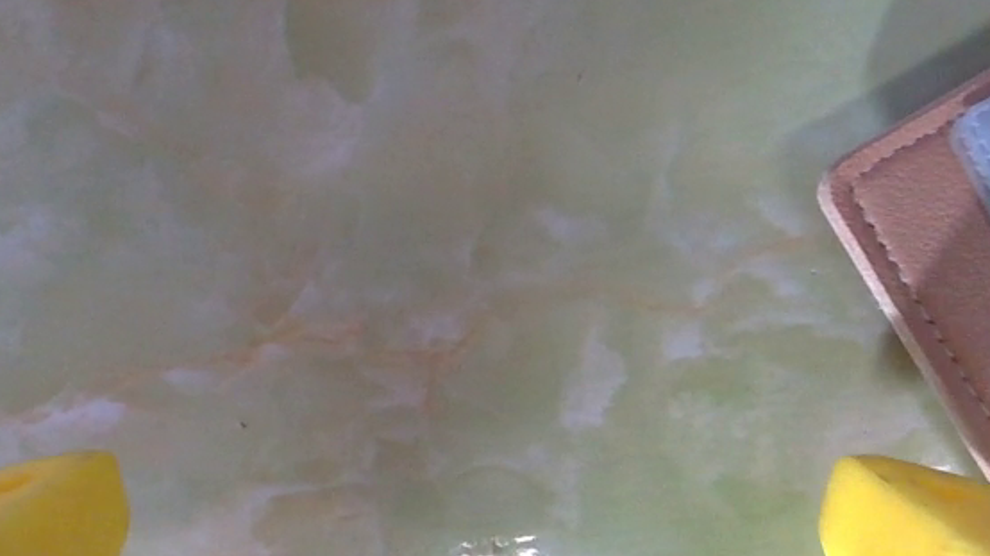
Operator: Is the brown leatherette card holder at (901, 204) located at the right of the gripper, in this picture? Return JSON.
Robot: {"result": true}
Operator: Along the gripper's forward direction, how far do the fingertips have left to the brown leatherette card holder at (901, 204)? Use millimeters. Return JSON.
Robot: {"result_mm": 16}
